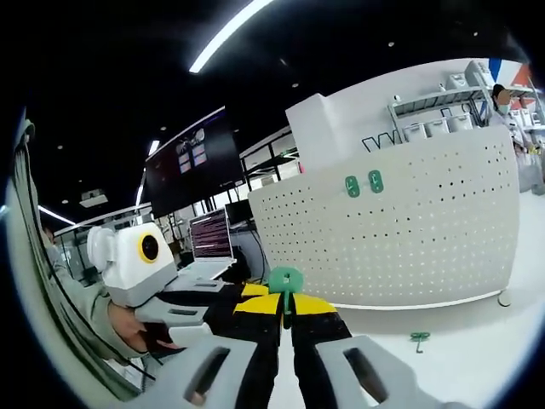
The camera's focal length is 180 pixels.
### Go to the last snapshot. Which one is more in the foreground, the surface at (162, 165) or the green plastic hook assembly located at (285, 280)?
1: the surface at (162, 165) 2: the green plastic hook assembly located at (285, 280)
2

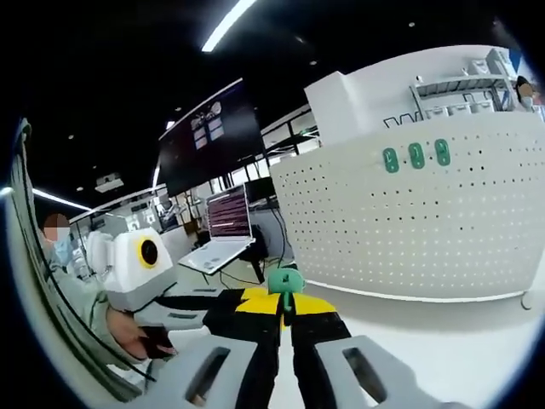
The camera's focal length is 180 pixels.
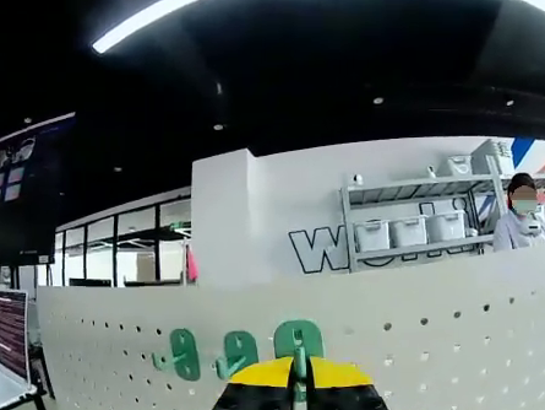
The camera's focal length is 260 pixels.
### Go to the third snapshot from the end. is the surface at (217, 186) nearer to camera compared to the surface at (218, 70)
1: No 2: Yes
2

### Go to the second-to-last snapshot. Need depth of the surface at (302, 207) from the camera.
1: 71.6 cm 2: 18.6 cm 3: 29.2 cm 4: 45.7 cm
4

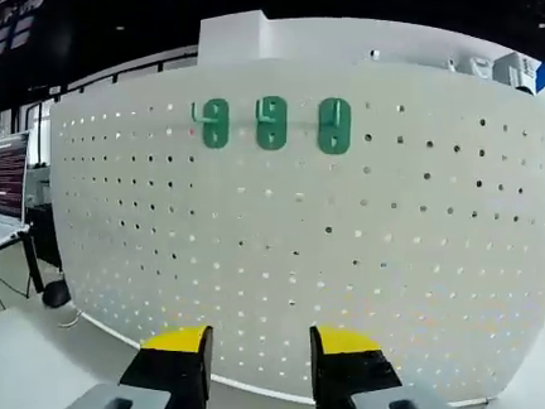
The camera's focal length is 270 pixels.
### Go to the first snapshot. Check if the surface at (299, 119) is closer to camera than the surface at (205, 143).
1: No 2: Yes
1

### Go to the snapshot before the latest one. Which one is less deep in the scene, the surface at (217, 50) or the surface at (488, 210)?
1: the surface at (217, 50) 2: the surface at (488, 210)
1

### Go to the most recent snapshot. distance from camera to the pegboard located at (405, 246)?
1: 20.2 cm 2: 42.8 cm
1

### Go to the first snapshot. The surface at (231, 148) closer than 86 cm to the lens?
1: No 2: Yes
2

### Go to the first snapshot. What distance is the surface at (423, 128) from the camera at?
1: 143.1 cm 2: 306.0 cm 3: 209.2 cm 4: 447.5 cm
1

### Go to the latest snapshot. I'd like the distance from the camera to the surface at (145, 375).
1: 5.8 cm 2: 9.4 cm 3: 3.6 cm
1

